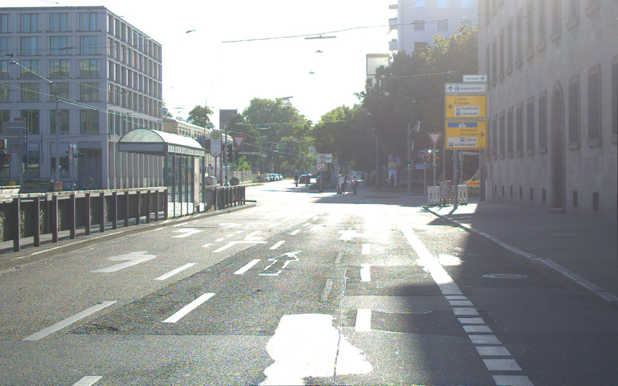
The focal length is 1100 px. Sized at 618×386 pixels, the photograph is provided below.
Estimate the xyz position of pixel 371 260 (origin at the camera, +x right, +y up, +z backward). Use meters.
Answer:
(1.21, -1.33, -20.68)

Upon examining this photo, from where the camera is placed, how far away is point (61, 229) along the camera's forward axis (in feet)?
75.8

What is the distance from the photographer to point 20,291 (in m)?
14.7

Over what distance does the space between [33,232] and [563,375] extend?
47.1 ft

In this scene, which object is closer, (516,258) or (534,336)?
(534,336)

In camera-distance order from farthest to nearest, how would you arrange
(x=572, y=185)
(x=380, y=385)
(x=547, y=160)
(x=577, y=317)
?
(x=547, y=160), (x=572, y=185), (x=577, y=317), (x=380, y=385)

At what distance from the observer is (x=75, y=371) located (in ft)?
28.9

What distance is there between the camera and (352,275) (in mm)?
17500

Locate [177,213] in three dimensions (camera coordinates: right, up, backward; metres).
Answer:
(-4.24, -0.80, -36.16)

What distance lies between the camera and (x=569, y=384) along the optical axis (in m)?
8.30

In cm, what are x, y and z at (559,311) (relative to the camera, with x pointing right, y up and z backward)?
(293, -141, -1279)

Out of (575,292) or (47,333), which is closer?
(47,333)

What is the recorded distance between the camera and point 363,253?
22539 mm

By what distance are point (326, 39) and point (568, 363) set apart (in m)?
47.5

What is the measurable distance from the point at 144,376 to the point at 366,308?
195 inches

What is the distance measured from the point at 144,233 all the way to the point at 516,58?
31.2 metres

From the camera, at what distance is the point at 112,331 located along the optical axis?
35.9 feet

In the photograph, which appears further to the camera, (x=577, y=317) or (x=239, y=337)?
(x=577, y=317)

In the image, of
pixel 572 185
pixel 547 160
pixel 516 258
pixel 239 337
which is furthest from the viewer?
pixel 547 160

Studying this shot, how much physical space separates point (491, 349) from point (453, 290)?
16.8ft

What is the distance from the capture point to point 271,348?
9.90 meters

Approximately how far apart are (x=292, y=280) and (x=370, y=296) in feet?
7.80

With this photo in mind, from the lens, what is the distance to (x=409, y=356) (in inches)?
379
